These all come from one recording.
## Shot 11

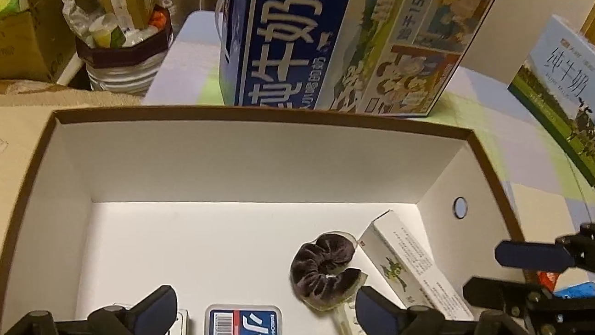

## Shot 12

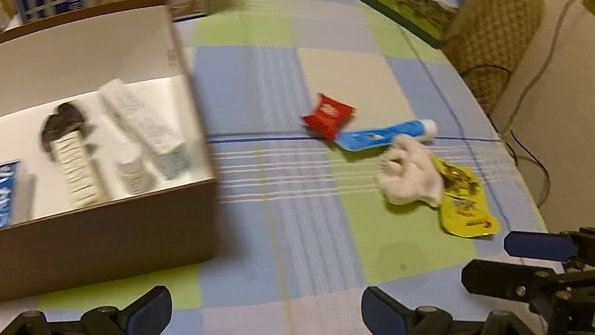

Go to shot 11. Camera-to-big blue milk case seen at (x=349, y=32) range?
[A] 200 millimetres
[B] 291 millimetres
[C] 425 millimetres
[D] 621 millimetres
[B]
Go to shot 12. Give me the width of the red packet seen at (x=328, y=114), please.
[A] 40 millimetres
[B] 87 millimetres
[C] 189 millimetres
[A]
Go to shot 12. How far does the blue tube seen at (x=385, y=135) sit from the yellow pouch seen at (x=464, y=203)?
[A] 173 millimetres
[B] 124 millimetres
[B]
